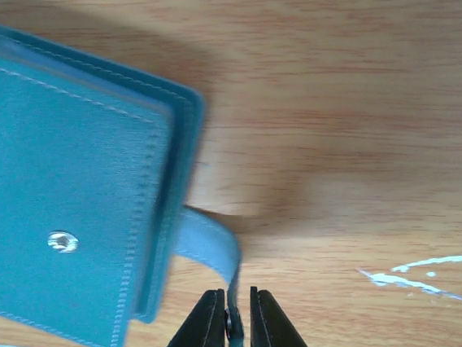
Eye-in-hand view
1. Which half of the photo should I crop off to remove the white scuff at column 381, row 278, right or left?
right
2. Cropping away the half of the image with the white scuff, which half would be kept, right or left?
left
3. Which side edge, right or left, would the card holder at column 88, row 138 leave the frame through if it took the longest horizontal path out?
right
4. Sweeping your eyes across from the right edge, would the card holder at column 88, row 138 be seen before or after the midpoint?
after
